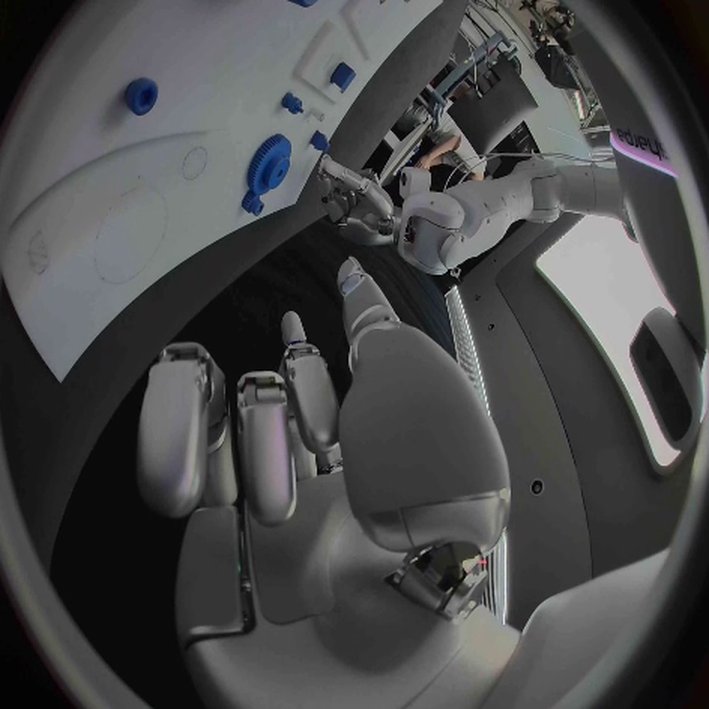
measured depth of pixel [253, 182] ... 164 millimetres
pixel [497, 370] z distance from camera ... 1769 millimetres
camera range to pixel [199, 305] ... 249 millimetres
pixel [452, 337] → pixel [484, 283] length ... 790 millimetres
camera proximity pixel [290, 208] vs pixel [484, 283] ... pixel [290, 208]
